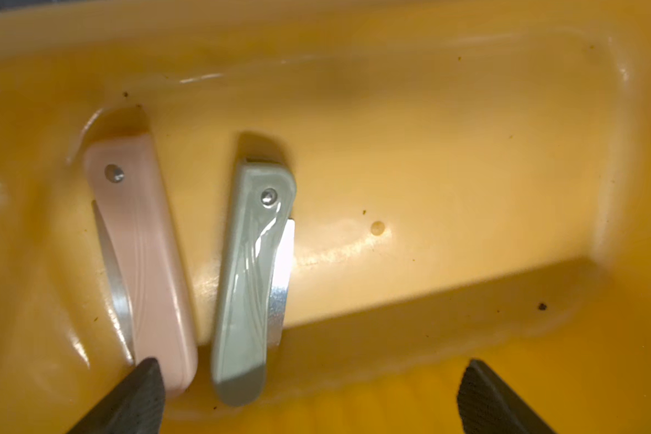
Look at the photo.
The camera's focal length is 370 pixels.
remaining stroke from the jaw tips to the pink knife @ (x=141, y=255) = 36 millimetres
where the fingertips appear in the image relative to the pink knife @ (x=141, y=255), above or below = Below
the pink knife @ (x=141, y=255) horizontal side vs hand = Left
